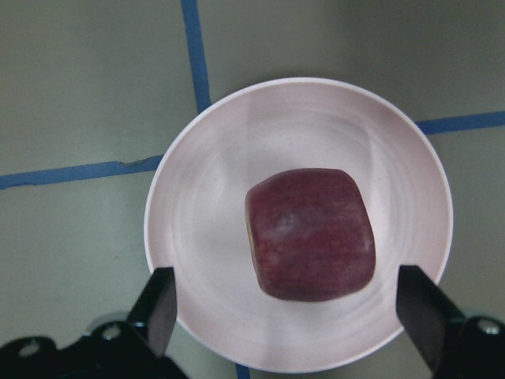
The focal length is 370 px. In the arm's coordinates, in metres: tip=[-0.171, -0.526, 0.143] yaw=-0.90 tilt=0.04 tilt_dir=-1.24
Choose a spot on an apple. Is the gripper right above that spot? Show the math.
Apple: at (311, 232)
Spot straight below the gripper: (282, 262)
Gap right in the image ~ 0.013 m
Gap up in the image ~ 0.014 m
Image right, in the arm's axes = (cos(yaw), sin(yaw)) = (cos(-0.90), sin(-0.90)) = (0.622, -0.783)
Image up, in the arm's axes = (-sin(yaw), cos(yaw)) = (0.783, 0.622)
Move = gap right * image right + gap up * image up = 0.013 * (0.622, -0.783) + 0.014 * (0.783, 0.622) = (0.019, -0.001) m
Goal = tip + move = (-0.171, -0.526) + (0.019, -0.001) = (-0.152, -0.527) m
Distance to move = sqrt(0.019**2 + (-0.001)**2) = 0.019 m
Lined up (within 0.02 m)? 0.019 < 0.02, so yes
